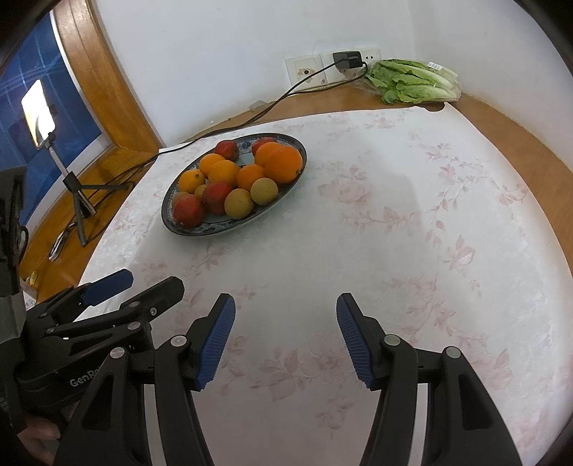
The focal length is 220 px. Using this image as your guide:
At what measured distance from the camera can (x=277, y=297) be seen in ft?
0.493

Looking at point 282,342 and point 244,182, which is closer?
point 282,342

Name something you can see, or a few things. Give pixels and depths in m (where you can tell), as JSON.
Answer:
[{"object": "white cloth", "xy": [393, 251], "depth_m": 0.148}, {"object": "lit panel", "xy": [37, 115]}, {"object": "black charger", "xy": [347, 59], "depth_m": 0.335}]

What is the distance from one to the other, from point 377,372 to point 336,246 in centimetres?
11.1

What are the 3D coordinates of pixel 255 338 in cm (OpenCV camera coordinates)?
(-2.1, 6.5, 13.5)

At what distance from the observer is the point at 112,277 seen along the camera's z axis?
5.92 inches

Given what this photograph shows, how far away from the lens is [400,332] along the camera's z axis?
0.375 ft

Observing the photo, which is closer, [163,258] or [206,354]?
[206,354]

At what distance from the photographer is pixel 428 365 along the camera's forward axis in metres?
0.060

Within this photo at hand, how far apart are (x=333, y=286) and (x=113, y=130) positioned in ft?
1.729

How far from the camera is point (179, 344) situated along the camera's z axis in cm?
7.0

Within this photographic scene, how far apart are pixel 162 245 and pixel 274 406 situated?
19.5cm

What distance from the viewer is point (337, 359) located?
11.5cm

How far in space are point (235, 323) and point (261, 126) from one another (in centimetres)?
33.4

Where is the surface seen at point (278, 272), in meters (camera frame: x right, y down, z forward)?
(-0.007, 0.023, 0.163)

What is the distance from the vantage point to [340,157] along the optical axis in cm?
23.0

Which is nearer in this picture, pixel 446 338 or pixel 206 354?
pixel 206 354

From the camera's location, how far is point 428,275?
5.10 inches
